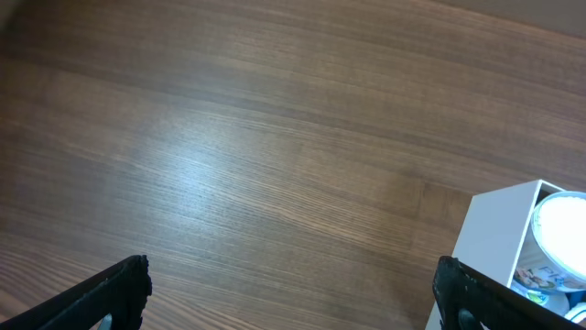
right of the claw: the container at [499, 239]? yep
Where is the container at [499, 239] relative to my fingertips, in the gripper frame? 7.9 in right, 4.7 in down and 6.1 in forward
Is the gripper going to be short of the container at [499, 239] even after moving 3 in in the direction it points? yep
